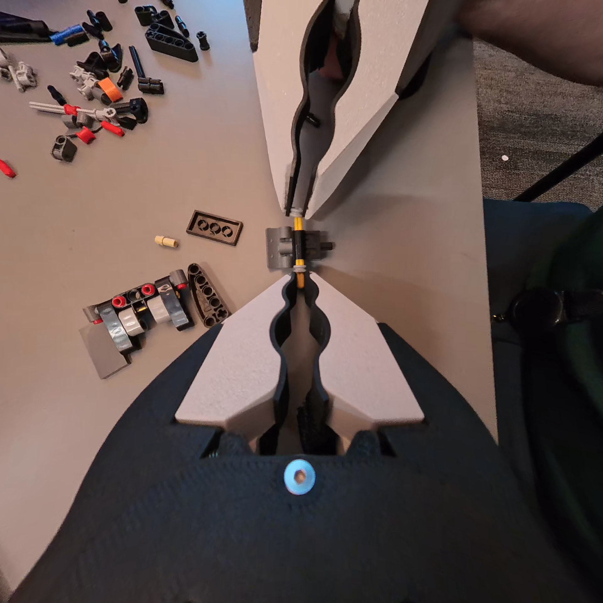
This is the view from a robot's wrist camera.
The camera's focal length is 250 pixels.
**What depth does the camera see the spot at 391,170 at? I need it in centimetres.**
17.2

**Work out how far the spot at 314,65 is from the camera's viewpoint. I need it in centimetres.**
13.0

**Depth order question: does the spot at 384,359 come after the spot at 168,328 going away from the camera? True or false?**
false

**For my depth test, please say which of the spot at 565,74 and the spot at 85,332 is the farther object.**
spot at 565,74

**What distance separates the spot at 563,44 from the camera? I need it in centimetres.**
18.3

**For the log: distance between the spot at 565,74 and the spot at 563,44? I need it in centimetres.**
3.3

